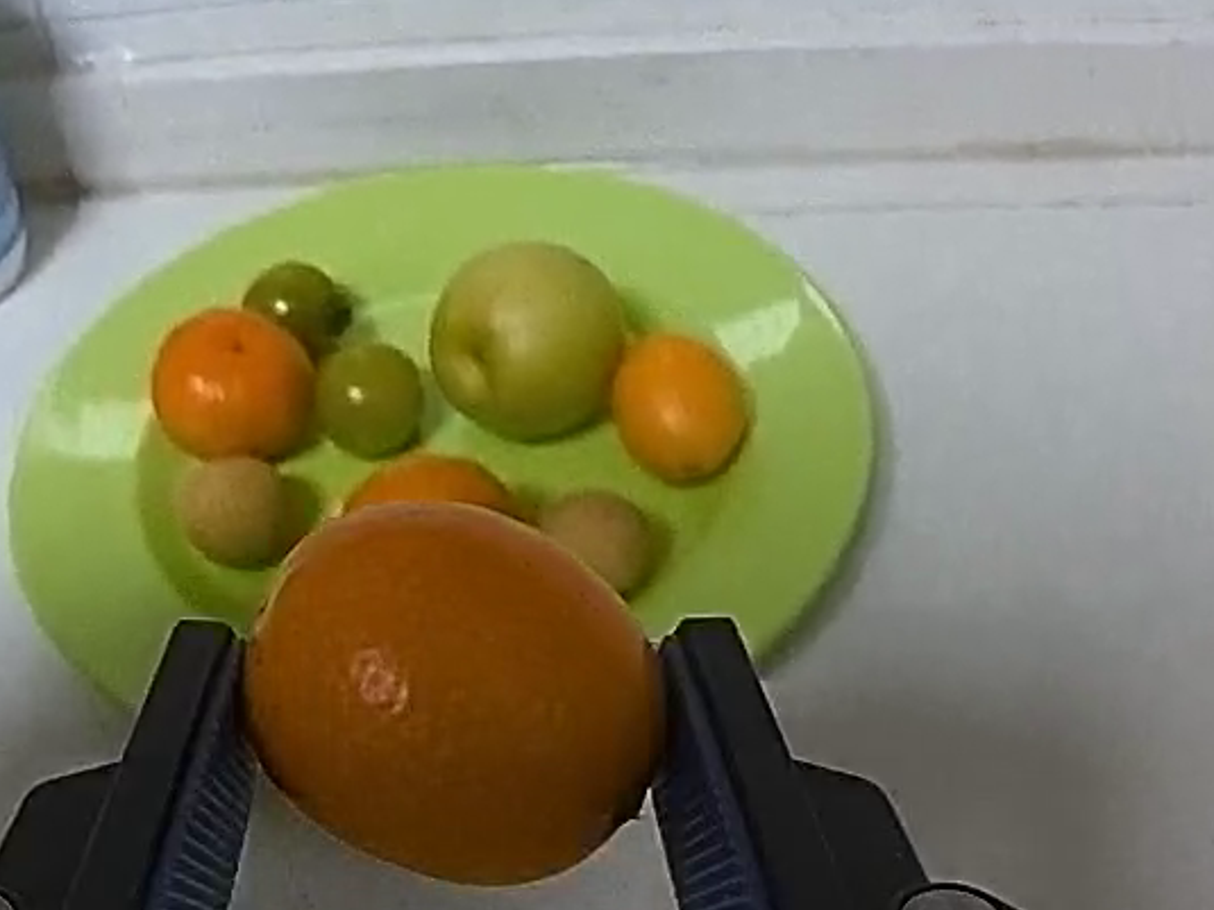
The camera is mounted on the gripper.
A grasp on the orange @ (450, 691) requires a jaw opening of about 3 centimeters.
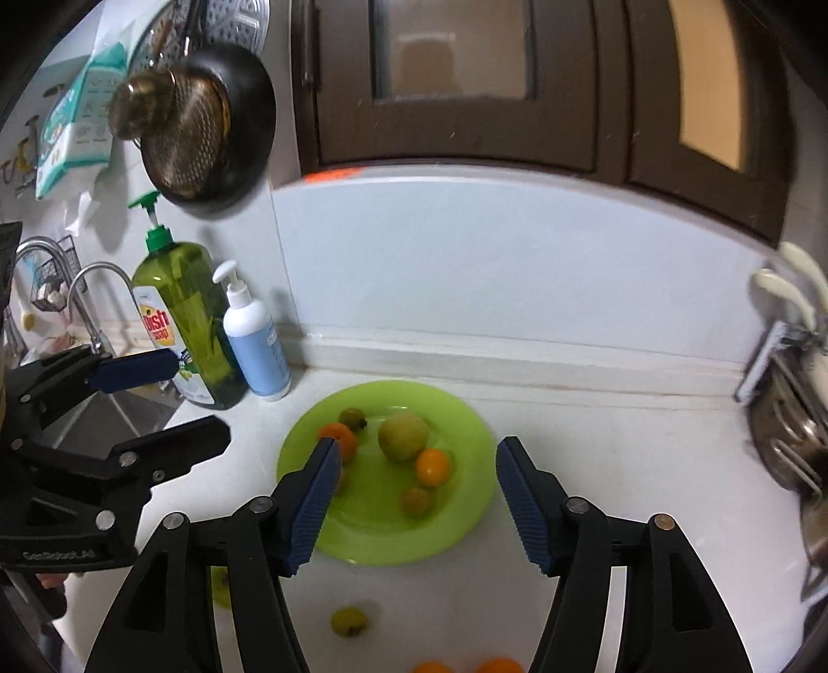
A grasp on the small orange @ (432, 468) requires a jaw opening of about 3 centimeters.
